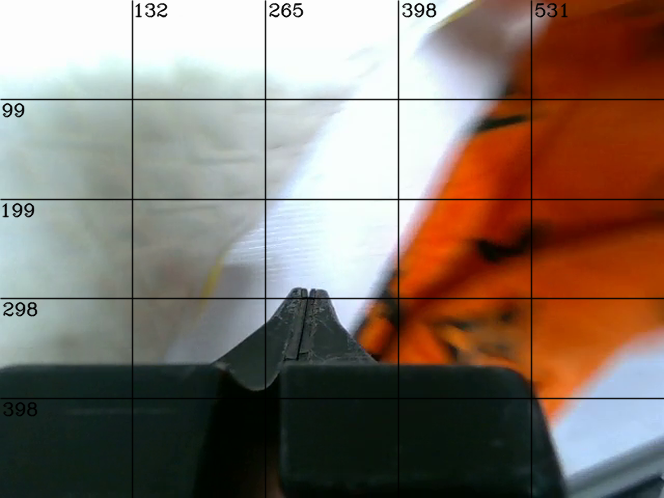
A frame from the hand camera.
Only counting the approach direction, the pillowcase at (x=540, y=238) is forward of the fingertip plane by 5.7 centimeters.
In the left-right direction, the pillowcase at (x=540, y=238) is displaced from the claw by 11.6 centimeters to the right.
